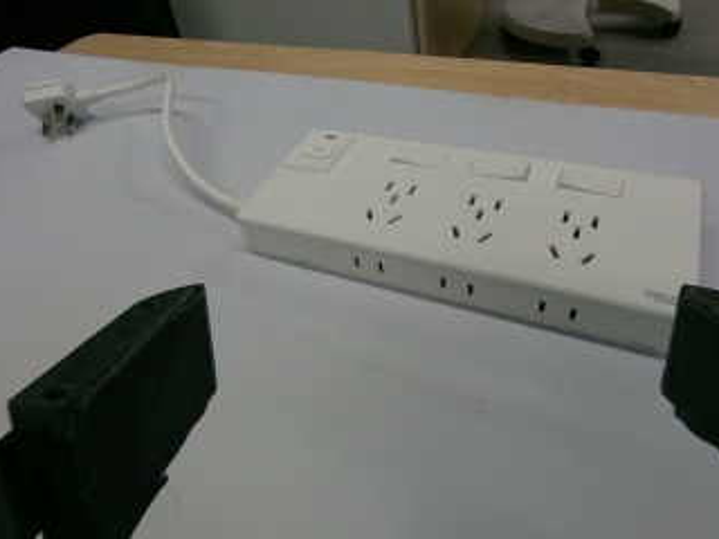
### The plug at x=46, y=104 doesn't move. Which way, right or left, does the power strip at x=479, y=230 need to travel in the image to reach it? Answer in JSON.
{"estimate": "left"}

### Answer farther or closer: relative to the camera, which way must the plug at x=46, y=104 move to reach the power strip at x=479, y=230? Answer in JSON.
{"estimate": "closer"}

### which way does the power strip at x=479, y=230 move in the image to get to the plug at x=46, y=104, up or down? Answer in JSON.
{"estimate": "up"}

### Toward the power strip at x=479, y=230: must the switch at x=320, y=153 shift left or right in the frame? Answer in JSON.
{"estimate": "right"}

